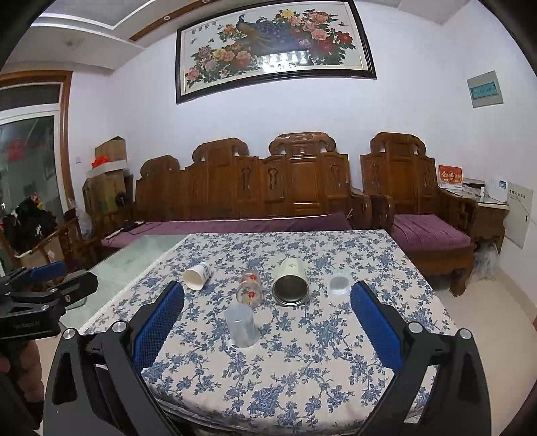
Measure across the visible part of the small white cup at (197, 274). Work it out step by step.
Physical size: about 6.1 cm
Endpoints: (190, 267), (205, 282)
Size in the image = sqrt((205 - 190)^2 + (282 - 267)^2) = 21 px
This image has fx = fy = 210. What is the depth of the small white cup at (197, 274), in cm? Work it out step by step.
Distance from the camera = focal length * physical size / size in the image = 210 * 6.1 / 21 = 61.0 cm
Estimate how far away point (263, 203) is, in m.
1.635
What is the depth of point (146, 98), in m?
1.652
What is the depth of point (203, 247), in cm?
89.9
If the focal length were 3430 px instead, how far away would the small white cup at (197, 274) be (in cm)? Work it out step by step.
Distance from the camera = focal length * physical size / size in the image = 3430 * 6.1 / 21 = 996.3 cm
